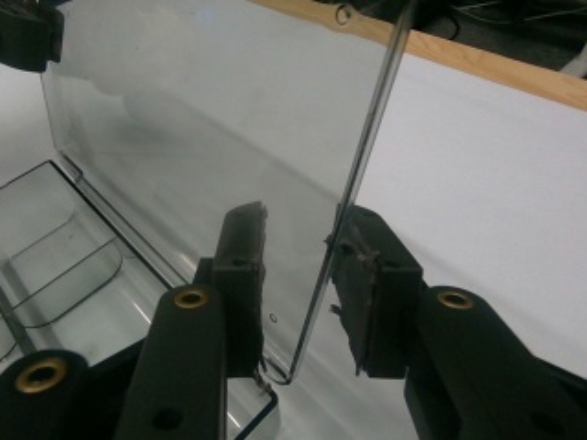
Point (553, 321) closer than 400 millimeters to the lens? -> yep
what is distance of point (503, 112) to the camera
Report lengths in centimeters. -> It's roughly 29.4 centimeters from the lens.
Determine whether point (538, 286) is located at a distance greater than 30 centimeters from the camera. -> nope
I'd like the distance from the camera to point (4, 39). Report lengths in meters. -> Point (4, 39) sits about 0.159 meters away.
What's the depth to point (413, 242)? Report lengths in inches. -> I'd estimate 8.8 inches.
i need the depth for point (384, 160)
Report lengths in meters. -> I'd say 0.266 meters.
